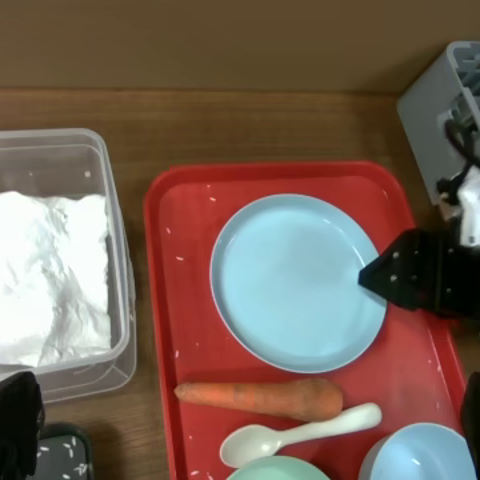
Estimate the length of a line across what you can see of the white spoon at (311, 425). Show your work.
Actual size ≈ 15.1 cm
Opposite edges: (220, 453), (376, 406)
Apparent size = sqrt((376 - 220)^2 + (453 - 406)^2) = 163 px
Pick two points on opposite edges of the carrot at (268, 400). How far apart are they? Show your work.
Actual size ≈ 13.9 cm
Opposite edges: (182, 400), (342, 400)
Apparent size = 342 - 182 = 160 px
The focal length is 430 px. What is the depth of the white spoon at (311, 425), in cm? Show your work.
Distance from the camera = focal length * actual size / apparent size = 430 * 15.1 / 163 = 39.8 cm
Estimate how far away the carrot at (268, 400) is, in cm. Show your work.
Distance from the camera = focal length * actual size / apparent size = 430 * 13.9 / 160 = 37.4 cm
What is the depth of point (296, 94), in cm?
55.1
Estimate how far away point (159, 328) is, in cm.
39.1
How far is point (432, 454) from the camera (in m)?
0.396
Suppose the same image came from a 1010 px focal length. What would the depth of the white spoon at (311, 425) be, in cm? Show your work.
Distance from the camera = focal length * actual size / apparent size = 1010 * 15.1 / 163 = 93.6 cm
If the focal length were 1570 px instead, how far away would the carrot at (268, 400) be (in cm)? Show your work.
Distance from the camera = focal length * actual size / apparent size = 1570 * 13.9 / 160 = 136.4 cm
